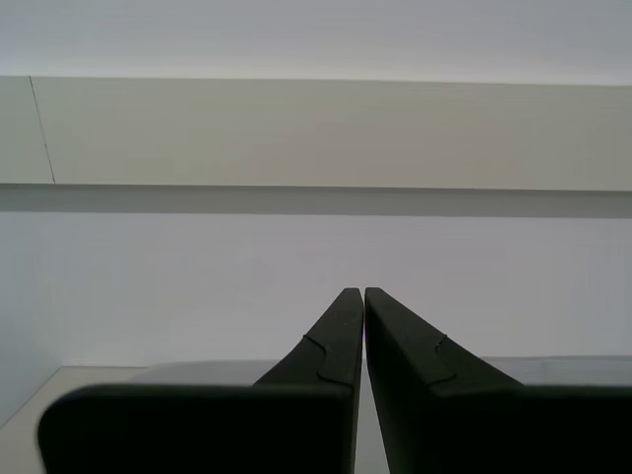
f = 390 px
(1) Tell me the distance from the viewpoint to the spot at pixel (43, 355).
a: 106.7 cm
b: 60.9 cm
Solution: b
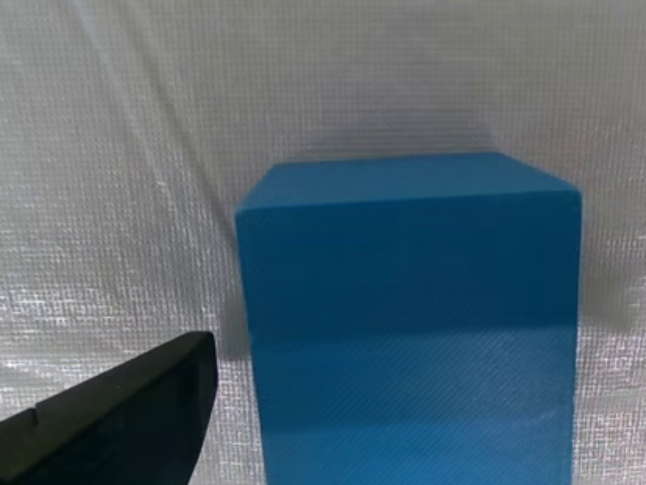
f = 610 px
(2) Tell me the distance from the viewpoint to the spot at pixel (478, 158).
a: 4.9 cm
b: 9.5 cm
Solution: b
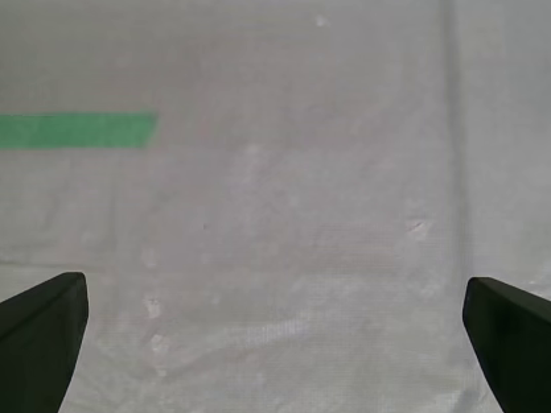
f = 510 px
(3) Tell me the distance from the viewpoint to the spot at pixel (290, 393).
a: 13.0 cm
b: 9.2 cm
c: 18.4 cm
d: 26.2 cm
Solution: d
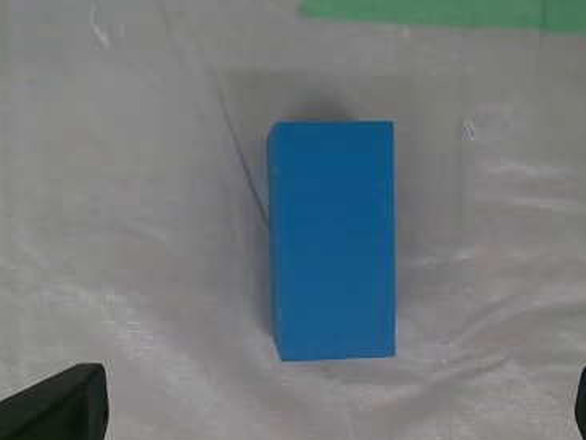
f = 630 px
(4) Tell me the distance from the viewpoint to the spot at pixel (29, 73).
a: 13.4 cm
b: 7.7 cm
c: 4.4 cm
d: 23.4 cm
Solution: d
